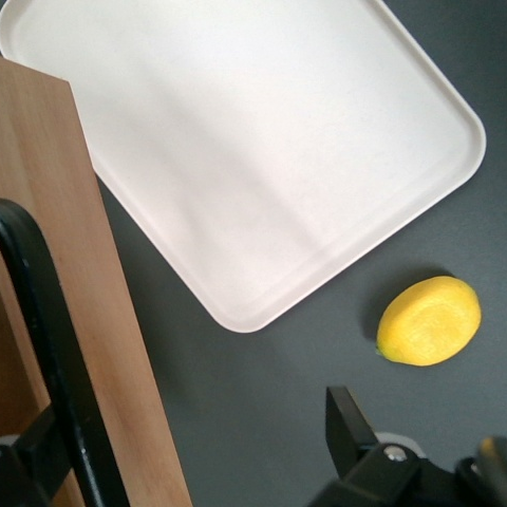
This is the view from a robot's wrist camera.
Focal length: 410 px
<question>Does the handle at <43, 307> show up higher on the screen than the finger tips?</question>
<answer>yes</answer>
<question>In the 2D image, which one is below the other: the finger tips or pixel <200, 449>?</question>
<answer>pixel <200, 449></answer>
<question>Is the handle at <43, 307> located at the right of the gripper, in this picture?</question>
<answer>no</answer>
